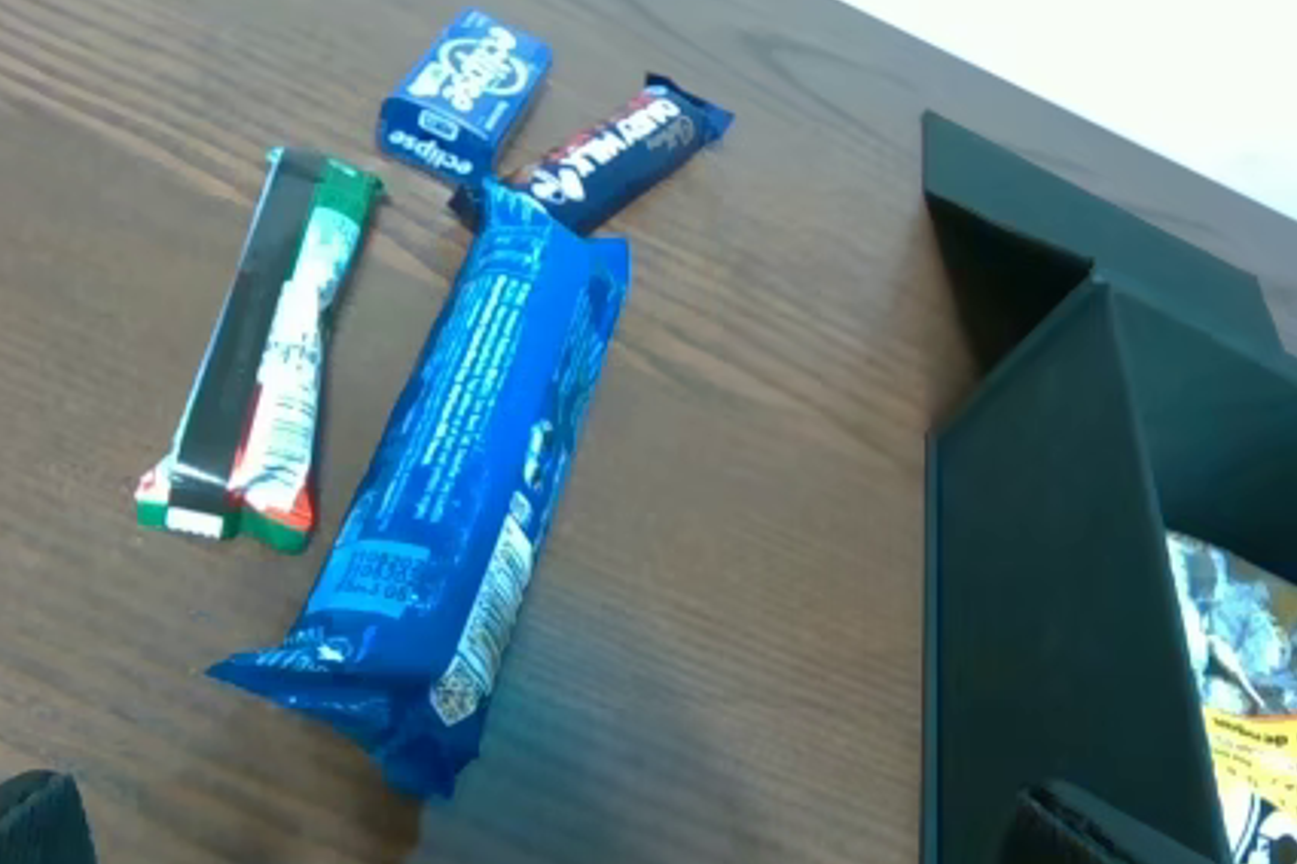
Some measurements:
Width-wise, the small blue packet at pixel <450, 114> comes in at 3.9 centimeters.
